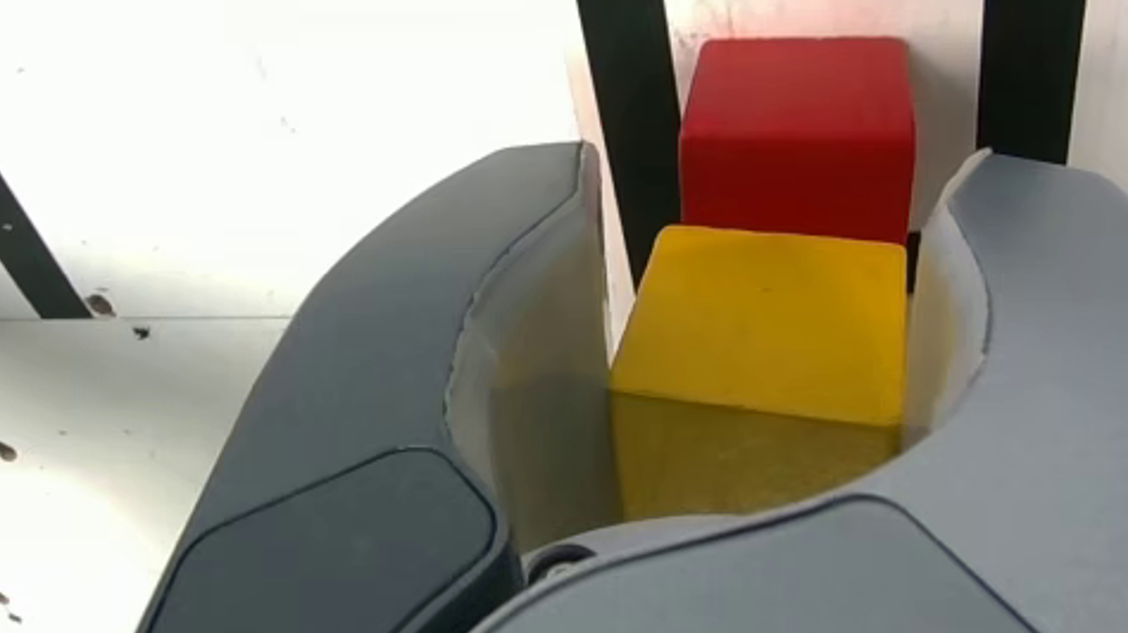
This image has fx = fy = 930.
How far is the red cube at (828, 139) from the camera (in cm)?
15.5
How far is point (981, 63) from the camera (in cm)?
18.4
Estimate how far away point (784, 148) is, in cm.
15.9
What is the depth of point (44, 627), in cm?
41.4
